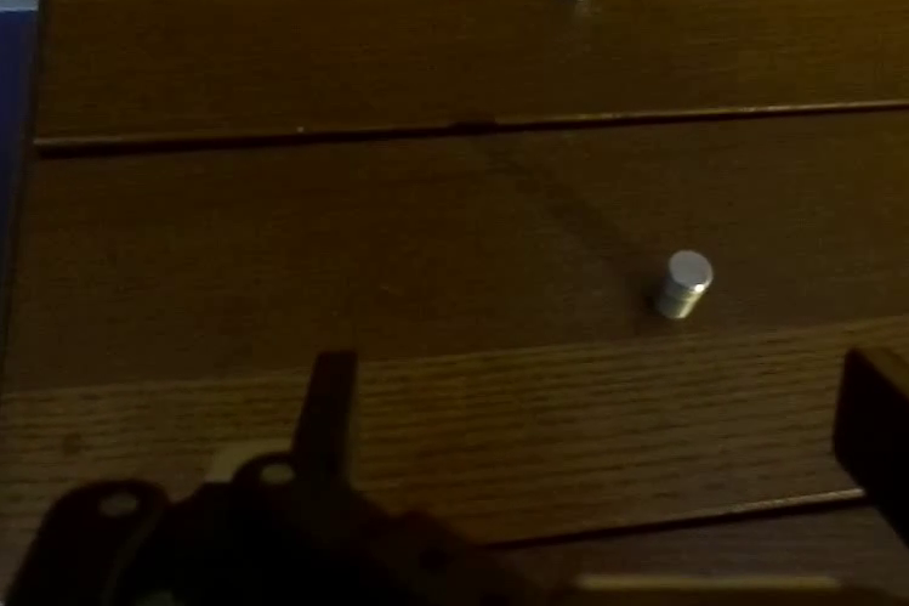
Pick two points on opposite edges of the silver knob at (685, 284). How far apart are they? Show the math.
Actual span ≈ 1.9 cm
Endpoints: (674, 319), (696, 251)
Span in pixels = √((696 - 674)² + (319 - 251)²) = 71 px
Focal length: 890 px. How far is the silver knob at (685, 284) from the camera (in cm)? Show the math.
Depth = focal length · actual span / span in pixels = 890 · 1.9 / 71 = 23.8 cm
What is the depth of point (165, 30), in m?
0.277
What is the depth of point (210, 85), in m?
0.266
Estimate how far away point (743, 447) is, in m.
0.220
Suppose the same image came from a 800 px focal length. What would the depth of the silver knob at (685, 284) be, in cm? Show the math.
Depth = focal length · actual span / span in pixels = 800 · 1.9 / 71 = 21.4 cm
